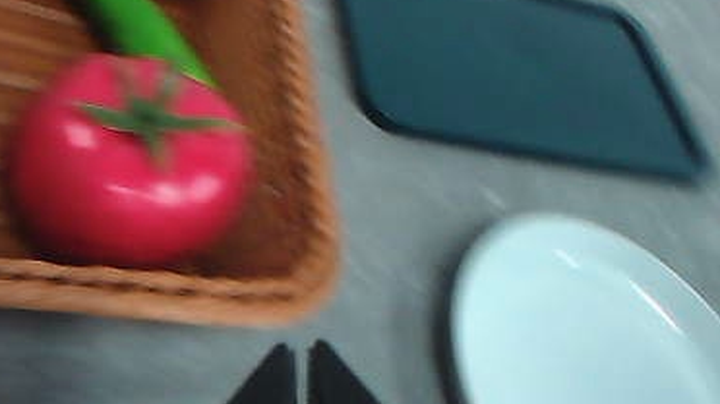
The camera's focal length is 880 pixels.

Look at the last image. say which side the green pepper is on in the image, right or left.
Left.
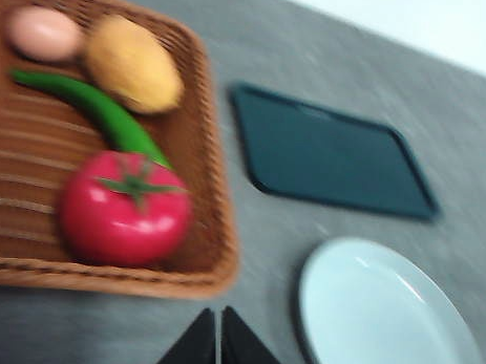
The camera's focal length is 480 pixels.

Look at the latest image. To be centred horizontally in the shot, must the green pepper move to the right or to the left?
Right.
